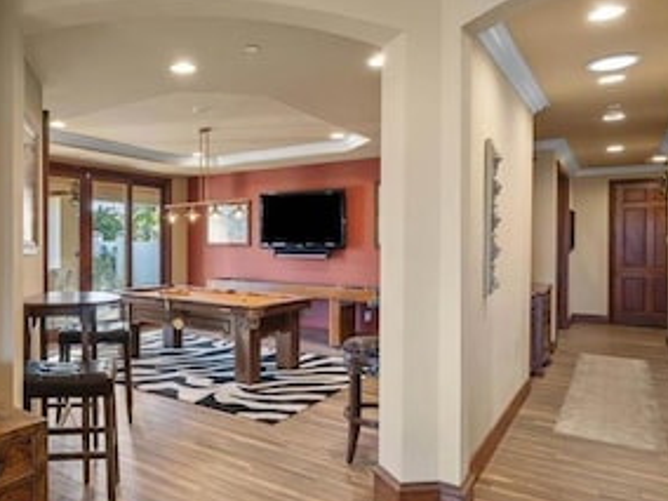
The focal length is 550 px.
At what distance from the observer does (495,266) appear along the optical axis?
377 centimetres

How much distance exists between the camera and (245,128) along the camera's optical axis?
6.55 metres

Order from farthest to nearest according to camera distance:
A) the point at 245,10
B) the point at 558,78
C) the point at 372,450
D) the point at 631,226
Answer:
1. the point at 631,226
2. the point at 558,78
3. the point at 372,450
4. the point at 245,10

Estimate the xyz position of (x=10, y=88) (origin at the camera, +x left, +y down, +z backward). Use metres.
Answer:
(1.41, -0.71, -2.13)

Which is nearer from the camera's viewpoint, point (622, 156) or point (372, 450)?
point (372, 450)

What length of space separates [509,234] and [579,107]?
72.8 inches

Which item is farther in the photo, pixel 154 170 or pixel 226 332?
pixel 154 170

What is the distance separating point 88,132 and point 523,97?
15.4 feet

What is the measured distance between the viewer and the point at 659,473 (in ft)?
12.7

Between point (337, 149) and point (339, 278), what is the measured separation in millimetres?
1854

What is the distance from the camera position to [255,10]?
8.49 ft

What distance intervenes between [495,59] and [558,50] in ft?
1.87

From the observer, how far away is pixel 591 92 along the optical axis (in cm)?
512

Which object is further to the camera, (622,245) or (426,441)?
(622,245)

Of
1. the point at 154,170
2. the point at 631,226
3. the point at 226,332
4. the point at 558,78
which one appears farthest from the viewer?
the point at 631,226

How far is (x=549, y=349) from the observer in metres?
7.21

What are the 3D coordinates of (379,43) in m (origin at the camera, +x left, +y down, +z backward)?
(-0.17, -1.02, -2.87)

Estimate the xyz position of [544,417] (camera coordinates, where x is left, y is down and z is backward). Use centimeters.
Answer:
(-150, 129, -485)

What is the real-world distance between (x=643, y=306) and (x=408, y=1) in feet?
28.0

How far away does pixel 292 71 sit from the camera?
3.93m

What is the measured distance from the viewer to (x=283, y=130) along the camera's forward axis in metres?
6.83

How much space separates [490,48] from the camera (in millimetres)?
3457

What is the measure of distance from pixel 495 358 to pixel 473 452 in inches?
29.9
